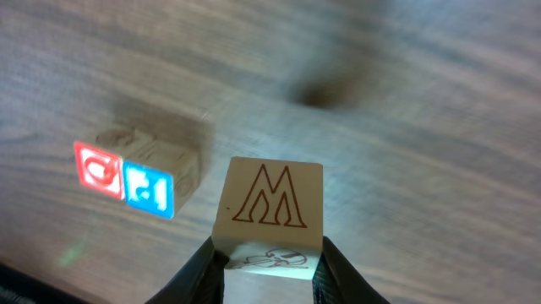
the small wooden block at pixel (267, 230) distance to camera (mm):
81
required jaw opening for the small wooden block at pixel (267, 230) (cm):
3.3
